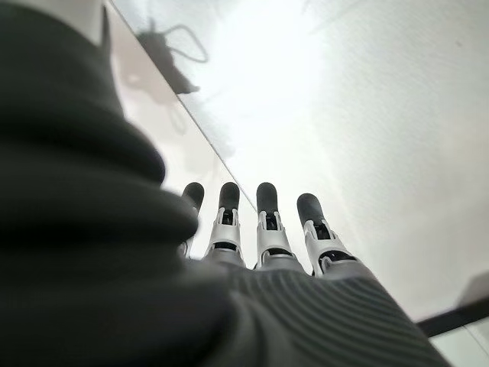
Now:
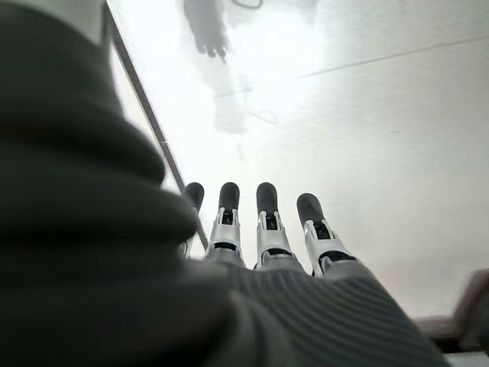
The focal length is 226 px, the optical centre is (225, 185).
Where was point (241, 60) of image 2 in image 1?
[272, 21]
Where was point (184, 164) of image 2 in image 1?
[233, 161]
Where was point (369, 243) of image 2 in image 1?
[466, 188]
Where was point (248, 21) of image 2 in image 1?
out of view
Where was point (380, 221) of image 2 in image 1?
[474, 157]
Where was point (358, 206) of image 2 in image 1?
[445, 146]
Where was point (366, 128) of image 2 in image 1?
[433, 51]
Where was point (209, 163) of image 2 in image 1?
[260, 151]
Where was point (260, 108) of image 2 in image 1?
[306, 67]
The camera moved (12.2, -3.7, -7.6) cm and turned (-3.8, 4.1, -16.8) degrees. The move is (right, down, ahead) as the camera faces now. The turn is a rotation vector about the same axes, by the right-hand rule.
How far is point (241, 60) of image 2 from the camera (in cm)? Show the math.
In image 1: (272, 21)
Lens distortion: small
Without the rotation = (272, 21) rotated by (3.8, -4.1, 16.8) degrees = (306, 20)
Parallax in x = 306 - 241 = 65 px
Pixels from centre = 306 - 225 = 81 px
Depth = (focal length * move right - pixels from centre * move ahead) / parallax = (226 * 12.2 - 81 * (-7.6)) / 65 = (2757.2 - (-615.6)) / 65 = 3372.8 / 65 = 51.9 cm
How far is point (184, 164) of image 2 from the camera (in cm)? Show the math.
In image 1: (233, 161)
Lens distortion: small
Without the rotation = (233, 161) rotated by (3.8, -4.1, 16.8) degrees = (226, 147)
Parallax in x = 226 - 184 = 42 px
Pixels from centre = 226 - 225 = 1 px
Depth = (focal length * move right - pixels from centre * move ahead) / parallax = (226 * 12.2 - 1 * (-7.6)) / 42 = (2757.2 - (-7.6)) / 42 = 2764.8 / 42 = 65.8 cm
